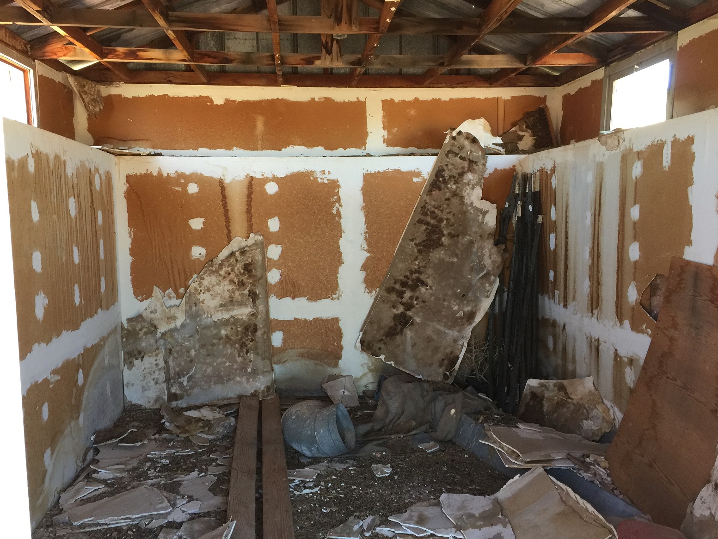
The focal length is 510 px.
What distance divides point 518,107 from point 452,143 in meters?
1.14

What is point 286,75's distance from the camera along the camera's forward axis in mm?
4790

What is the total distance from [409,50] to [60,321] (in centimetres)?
381

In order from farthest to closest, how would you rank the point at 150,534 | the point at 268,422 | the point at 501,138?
the point at 501,138 → the point at 268,422 → the point at 150,534

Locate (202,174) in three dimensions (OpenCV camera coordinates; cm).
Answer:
(-133, -81, 438)

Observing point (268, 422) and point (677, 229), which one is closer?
point (677, 229)

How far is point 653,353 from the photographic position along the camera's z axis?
9.06ft

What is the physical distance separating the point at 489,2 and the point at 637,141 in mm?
1728

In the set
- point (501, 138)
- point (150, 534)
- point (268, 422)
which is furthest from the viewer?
point (501, 138)

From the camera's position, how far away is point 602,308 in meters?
3.40

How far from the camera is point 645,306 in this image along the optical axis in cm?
292

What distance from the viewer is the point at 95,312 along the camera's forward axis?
3.70 m

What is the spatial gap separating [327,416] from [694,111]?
10.2ft

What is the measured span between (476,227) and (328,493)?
8.30 feet

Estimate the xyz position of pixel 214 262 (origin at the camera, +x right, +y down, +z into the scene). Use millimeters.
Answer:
(-1242, -59, 4404)

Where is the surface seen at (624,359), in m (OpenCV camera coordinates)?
(1.65, 0.56, 3.14)

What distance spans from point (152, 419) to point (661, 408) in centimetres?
362

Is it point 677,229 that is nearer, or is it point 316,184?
point 677,229

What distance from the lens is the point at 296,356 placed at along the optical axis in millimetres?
4617

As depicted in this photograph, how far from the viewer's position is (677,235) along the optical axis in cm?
269

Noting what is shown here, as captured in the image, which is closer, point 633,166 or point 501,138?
point 633,166

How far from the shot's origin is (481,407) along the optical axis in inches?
155

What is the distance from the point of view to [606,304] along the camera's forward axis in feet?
11.0
